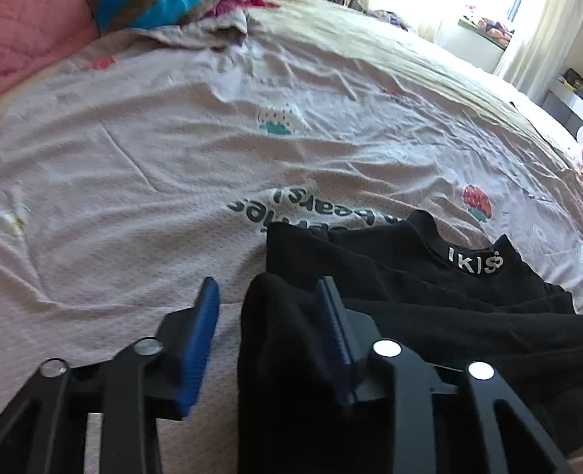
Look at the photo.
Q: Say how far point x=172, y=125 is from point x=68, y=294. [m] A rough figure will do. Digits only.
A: 0.21
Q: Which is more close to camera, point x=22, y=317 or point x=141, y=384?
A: point x=141, y=384
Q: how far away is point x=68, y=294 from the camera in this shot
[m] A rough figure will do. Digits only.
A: 0.17
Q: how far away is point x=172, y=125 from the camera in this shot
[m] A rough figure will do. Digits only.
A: 0.31
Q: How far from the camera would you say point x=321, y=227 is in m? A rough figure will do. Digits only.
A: 0.27
